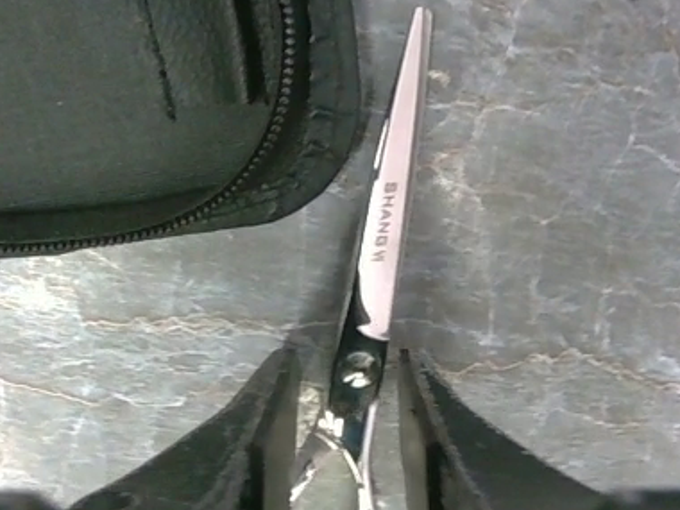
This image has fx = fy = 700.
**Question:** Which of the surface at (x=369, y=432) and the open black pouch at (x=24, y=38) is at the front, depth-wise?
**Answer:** the open black pouch at (x=24, y=38)

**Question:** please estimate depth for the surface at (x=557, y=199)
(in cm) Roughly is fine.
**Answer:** roughly 14 cm

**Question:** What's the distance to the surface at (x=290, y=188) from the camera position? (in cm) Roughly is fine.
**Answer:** roughly 14 cm

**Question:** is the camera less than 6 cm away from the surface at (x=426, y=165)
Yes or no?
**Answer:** no

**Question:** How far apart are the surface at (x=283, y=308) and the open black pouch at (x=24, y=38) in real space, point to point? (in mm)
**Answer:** roughly 72 mm

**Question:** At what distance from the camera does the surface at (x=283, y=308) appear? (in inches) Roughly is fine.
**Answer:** roughly 6 in

